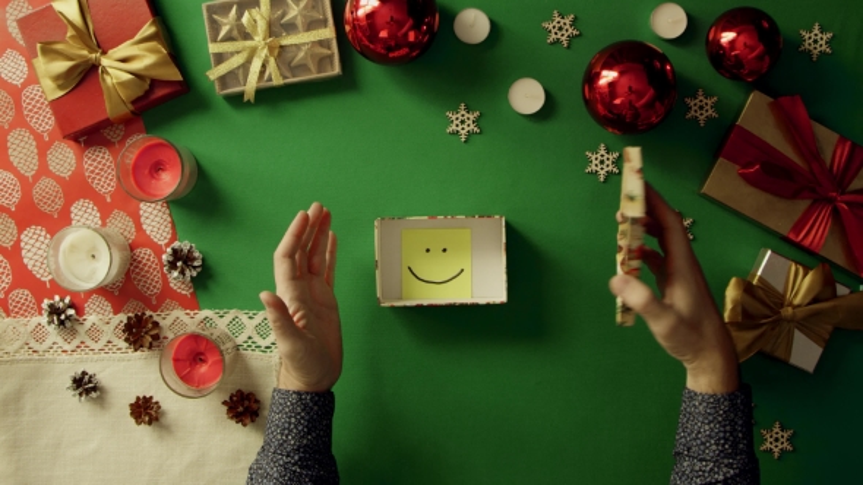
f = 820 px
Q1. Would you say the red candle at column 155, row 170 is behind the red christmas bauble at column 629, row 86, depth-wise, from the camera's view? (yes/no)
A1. Yes

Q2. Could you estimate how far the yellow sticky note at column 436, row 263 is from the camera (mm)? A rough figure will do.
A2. 835 mm

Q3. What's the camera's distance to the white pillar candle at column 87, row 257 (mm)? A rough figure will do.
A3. 879 mm

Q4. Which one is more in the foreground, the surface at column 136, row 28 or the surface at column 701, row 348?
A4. The surface at column 701, row 348

